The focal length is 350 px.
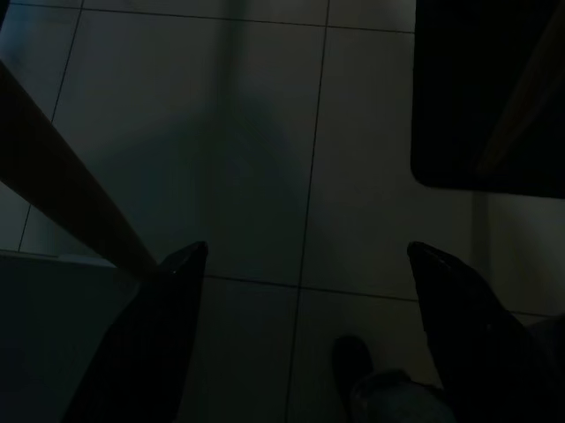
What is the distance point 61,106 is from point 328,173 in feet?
1.97

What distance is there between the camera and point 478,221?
2.180 feet

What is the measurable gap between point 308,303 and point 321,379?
0.13 meters

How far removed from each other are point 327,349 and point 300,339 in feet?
0.17

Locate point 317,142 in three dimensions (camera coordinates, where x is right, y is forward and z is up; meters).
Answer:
(0.070, 0.712, 0.141)

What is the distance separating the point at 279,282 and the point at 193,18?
2.013 ft

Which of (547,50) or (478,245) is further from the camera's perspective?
(478,245)

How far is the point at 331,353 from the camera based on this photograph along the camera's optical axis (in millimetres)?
633

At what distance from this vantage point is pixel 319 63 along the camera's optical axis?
74.7 cm

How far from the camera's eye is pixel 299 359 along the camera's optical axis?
63.3 cm

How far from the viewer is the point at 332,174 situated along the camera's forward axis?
0.70 m

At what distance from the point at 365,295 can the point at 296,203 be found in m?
0.22

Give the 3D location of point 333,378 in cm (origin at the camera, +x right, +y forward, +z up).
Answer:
(9.0, 62.3, -29.4)

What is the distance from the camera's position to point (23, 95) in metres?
0.22

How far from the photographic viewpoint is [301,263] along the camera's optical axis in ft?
2.18

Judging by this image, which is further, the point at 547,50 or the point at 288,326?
the point at 288,326

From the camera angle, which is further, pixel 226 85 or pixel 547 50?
pixel 226 85

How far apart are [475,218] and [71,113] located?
864mm

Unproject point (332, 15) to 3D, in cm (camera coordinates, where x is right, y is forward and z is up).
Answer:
(10.9, 76.8, 43.2)

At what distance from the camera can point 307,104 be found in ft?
2.39

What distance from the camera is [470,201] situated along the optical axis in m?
0.67
